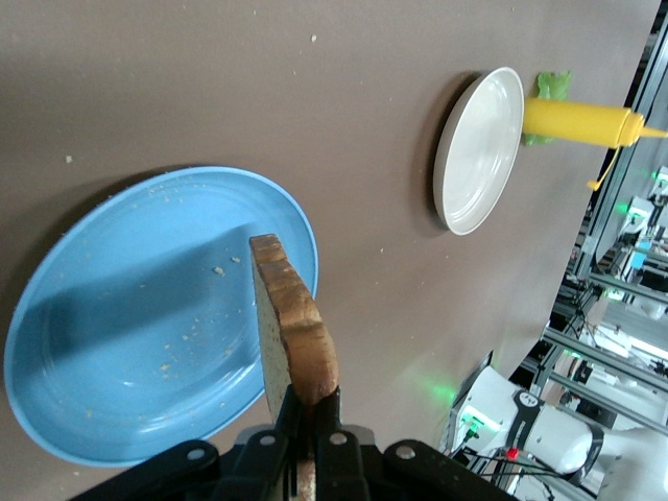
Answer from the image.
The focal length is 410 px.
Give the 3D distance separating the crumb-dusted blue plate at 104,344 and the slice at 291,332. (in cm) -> 15.1 cm
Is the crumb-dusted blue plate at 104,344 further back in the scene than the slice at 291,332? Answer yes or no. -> yes
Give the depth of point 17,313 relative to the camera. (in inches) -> 7.2 in
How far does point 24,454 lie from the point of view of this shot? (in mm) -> 232 mm
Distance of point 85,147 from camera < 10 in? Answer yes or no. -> yes
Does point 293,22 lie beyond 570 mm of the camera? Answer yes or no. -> no
